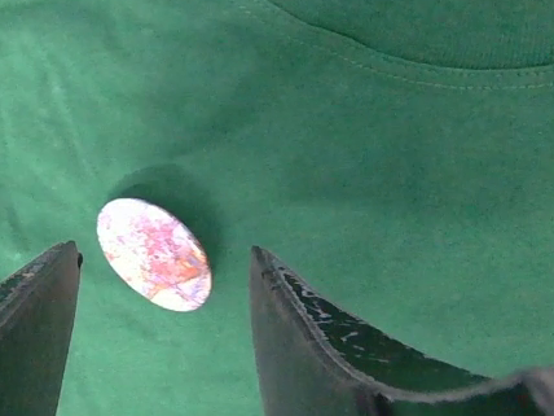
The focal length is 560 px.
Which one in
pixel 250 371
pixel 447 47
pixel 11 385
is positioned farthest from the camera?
pixel 250 371

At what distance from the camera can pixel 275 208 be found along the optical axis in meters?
0.171

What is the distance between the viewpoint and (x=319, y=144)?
0.162 meters

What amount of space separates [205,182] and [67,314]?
2.34 inches

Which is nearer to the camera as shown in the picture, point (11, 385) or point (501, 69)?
point (11, 385)

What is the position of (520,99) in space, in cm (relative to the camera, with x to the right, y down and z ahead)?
(6.0, -2.7, 14.9)

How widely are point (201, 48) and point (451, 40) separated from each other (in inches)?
2.54

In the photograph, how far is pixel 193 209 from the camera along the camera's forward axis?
175 mm

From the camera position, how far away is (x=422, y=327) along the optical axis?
0.586ft

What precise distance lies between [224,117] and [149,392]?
0.361 feet

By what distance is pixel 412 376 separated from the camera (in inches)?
2.79

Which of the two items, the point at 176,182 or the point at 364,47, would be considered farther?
the point at 176,182

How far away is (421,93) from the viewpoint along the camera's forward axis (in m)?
0.152

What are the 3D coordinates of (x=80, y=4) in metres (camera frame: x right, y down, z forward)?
(-0.057, -0.059, 0.153)

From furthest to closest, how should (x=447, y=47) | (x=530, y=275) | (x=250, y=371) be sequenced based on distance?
1. (x=250, y=371)
2. (x=530, y=275)
3. (x=447, y=47)

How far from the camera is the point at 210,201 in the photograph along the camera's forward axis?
0.174m

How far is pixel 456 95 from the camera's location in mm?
151

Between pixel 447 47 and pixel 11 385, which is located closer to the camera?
pixel 11 385

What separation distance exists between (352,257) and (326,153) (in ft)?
0.109

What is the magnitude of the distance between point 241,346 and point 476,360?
0.072 m

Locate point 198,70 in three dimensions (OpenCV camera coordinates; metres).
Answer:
(-0.023, -0.039, 0.157)

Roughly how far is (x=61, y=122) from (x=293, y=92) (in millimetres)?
74

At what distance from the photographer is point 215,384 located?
200 mm
